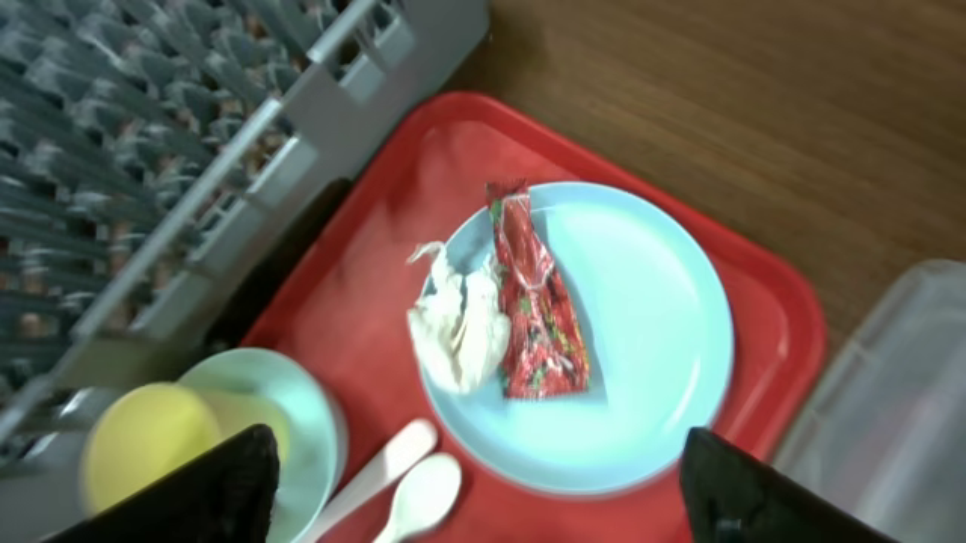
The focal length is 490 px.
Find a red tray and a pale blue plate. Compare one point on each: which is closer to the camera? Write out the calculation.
Red tray: pixel (464, 142), depth ≈ 34.6 cm
Pale blue plate: pixel (584, 444), depth ≈ 29.0 cm
Depths: 29.0 < 34.6
Closer to the camera: pale blue plate
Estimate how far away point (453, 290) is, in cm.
30.8
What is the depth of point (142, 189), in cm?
35.7
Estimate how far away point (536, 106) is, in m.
0.348
